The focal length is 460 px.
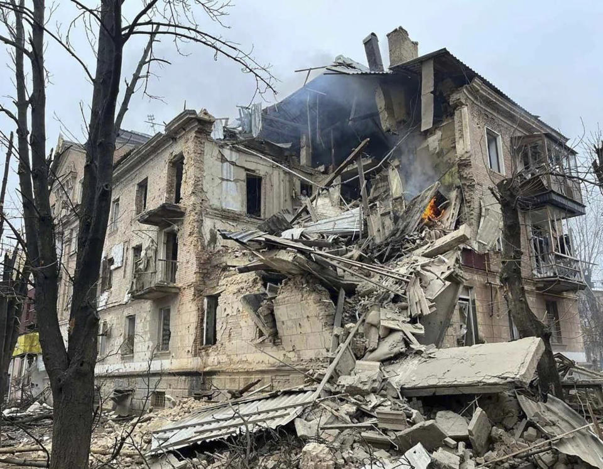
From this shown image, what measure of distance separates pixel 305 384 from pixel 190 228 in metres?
9.22

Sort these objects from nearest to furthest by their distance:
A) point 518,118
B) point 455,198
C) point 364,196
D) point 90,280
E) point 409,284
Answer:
point 90,280
point 409,284
point 364,196
point 455,198
point 518,118

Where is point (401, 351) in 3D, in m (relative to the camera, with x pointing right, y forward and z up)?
(1.94, 8.99, -2.27)

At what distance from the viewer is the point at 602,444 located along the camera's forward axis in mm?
6281

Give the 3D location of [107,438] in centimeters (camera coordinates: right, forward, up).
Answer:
(-464, 1113, -489)

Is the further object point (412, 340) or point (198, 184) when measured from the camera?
point (198, 184)

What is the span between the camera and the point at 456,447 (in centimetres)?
609

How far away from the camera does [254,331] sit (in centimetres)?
1291

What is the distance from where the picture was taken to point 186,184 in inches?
677

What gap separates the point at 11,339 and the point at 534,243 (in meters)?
18.6

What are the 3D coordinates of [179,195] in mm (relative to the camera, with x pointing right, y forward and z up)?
(-4988, 19078, 1598)

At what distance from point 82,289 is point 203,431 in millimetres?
6198

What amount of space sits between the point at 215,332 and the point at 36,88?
13309 millimetres

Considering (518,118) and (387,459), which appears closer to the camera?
(387,459)

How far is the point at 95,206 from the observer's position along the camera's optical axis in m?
2.86

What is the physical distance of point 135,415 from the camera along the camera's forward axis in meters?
15.6

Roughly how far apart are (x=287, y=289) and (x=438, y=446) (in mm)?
6216

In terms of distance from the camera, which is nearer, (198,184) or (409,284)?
(409,284)

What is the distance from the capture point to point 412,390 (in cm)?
744

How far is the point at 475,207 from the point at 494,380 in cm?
990

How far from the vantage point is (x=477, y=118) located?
16719mm

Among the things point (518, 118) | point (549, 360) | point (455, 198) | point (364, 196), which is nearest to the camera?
point (549, 360)

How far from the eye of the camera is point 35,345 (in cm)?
2783
